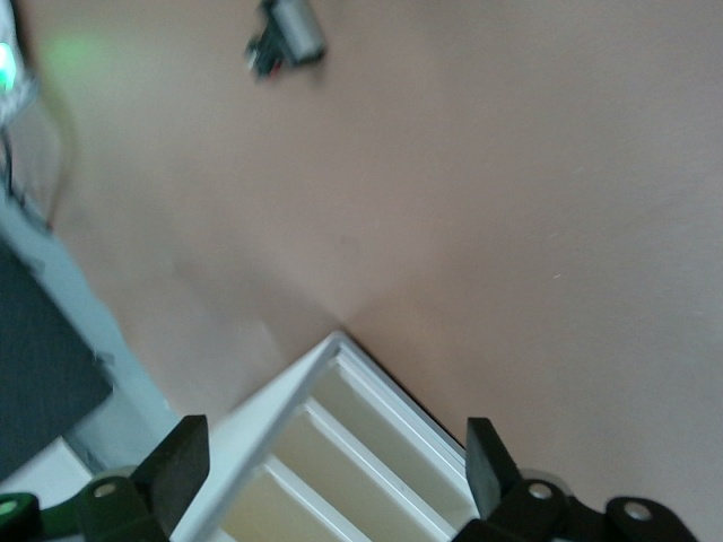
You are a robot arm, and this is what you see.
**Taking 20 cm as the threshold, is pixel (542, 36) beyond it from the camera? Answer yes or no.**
Yes.

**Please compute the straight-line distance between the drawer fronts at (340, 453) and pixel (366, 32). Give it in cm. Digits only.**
37

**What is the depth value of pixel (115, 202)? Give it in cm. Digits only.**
55

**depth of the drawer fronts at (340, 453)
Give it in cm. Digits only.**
43

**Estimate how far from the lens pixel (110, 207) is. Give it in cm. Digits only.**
56

